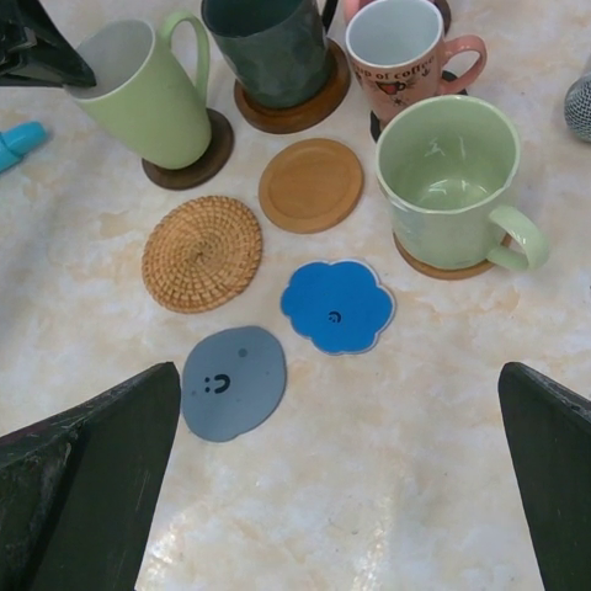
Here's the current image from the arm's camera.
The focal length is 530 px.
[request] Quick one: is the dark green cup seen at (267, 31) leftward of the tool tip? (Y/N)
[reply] Y.
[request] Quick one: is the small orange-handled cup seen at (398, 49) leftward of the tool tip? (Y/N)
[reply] N.
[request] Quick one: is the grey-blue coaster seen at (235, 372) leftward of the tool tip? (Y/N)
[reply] Y.
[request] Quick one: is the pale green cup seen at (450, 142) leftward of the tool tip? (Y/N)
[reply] N.
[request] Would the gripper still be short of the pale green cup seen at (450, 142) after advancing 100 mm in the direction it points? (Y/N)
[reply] Y.
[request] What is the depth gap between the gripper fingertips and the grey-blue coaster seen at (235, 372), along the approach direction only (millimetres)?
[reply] Approx. 136 mm.
